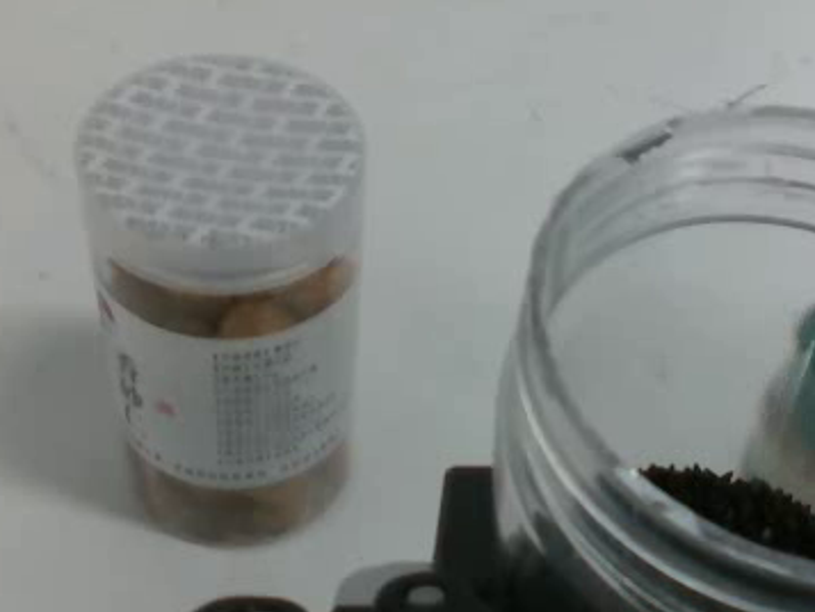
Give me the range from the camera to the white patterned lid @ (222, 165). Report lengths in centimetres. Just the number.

30.7

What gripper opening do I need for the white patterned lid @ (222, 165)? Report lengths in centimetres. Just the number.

6.1

